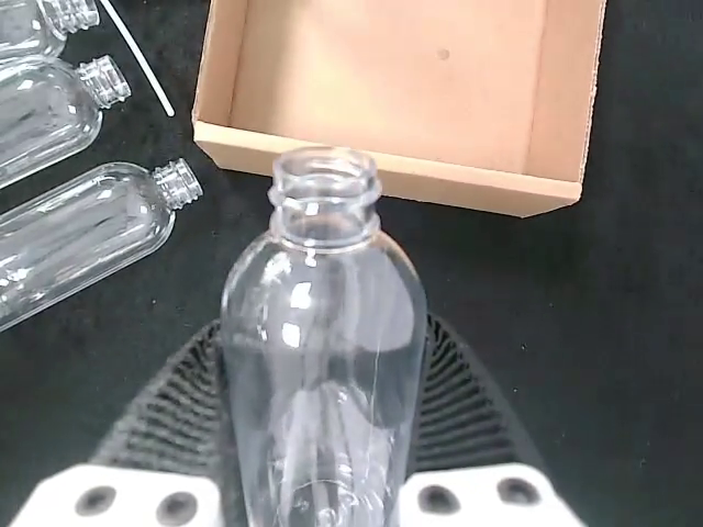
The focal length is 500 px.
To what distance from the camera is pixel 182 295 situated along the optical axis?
0.777 ft

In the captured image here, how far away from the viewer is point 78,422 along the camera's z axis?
231 millimetres

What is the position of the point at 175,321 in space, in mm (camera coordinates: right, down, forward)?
(-80, 30, 236)

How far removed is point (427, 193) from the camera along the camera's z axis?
8.84 inches

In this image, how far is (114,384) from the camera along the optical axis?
233 millimetres

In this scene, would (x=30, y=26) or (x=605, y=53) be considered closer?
(x=30, y=26)

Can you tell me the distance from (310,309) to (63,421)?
188 mm

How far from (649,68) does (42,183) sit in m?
0.307

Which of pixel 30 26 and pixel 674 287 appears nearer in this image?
pixel 30 26

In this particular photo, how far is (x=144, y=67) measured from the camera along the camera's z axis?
0.782 feet

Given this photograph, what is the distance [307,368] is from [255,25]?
19.6cm

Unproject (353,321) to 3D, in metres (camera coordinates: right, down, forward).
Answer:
(0.002, 0.013, 0.104)

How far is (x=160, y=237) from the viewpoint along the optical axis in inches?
8.74

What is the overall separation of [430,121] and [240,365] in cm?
17.6

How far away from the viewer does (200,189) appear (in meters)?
0.228

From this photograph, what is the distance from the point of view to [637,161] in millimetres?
255
